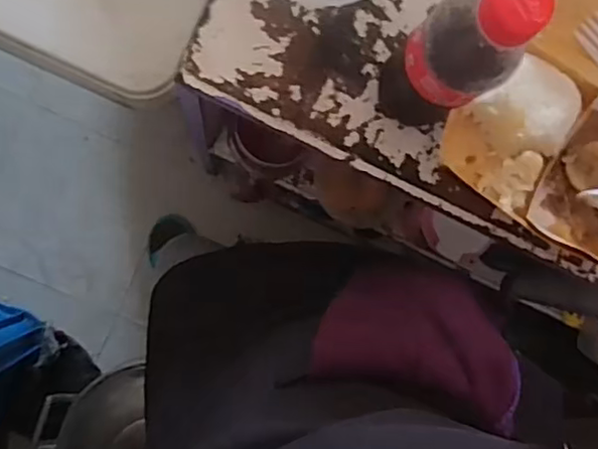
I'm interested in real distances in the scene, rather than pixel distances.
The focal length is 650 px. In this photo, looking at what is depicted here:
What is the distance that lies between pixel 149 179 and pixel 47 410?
1.518 feet

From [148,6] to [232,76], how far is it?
117 mm

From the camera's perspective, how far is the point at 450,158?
489 millimetres

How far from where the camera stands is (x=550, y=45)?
0.48m

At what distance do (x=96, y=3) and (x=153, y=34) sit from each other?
0.160ft

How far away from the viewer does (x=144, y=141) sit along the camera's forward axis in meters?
1.25

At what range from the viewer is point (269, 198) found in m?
1.18

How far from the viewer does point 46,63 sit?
1.780 ft

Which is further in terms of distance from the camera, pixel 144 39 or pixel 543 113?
pixel 144 39

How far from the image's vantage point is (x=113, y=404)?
41.52 inches

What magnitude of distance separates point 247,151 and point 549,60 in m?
0.36

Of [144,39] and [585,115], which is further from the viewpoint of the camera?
[144,39]

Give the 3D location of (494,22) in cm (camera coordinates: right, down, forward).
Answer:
(9.1, -9.3, 30.5)

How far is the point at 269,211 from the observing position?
1209 mm

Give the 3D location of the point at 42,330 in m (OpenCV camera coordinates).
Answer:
(-0.485, 0.203, 1.223)

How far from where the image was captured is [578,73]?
482mm

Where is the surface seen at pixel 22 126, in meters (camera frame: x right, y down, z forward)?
(-0.523, -0.183, 1.254)

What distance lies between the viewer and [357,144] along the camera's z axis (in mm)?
485

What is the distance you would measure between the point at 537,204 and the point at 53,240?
3.370 feet

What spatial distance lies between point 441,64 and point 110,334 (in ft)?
3.50
